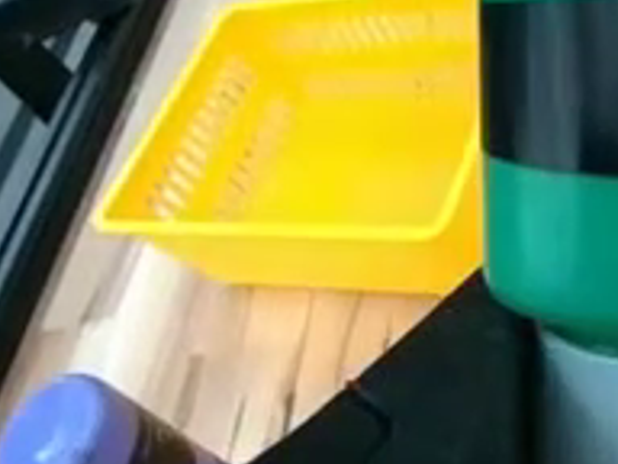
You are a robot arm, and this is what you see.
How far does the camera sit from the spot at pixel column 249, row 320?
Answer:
Looks like 41.7 cm.
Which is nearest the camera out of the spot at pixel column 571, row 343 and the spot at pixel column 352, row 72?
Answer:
Looks like the spot at pixel column 571, row 343.
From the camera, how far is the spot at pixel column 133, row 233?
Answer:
Close to 39.4 cm.
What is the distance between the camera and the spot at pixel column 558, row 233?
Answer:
It's roughly 8.3 cm from the lens.
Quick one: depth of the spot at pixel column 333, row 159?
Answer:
It's 44.0 cm away.
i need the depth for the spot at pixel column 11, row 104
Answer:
It's roughly 263.5 cm from the lens.
